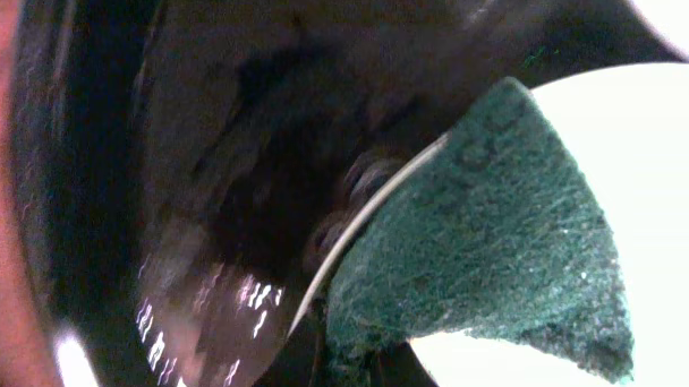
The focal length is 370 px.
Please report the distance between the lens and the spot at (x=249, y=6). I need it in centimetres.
Approximately 8.8 cm.
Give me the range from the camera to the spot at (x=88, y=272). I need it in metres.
Depth: 0.101 m.
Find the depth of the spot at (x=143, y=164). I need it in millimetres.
It's about 97 mm away.
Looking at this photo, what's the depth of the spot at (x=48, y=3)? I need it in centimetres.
8.1 cm or so.
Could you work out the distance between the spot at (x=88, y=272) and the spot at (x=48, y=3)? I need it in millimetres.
Best guess: 67 mm.
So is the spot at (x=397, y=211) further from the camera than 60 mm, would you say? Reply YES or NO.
YES
